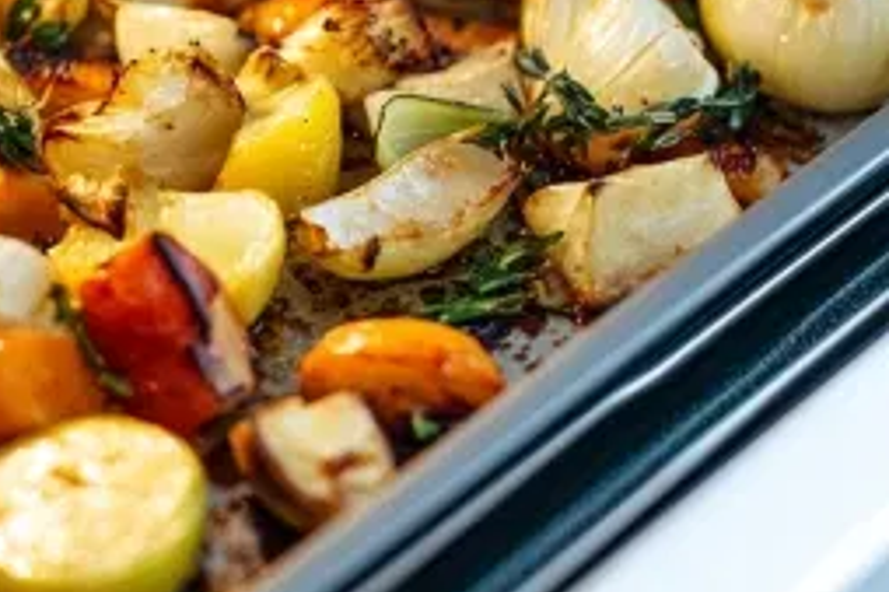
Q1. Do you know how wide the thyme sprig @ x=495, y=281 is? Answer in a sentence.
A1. The real width of the thyme sprig @ x=495, y=281 is roughly 1.5 cm.

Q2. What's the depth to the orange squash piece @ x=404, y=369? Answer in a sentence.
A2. The camera is separated from the orange squash piece @ x=404, y=369 by 69.0 cm.

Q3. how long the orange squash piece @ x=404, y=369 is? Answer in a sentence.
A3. The overall length of the orange squash piece @ x=404, y=369 works out to 3.8 cm.

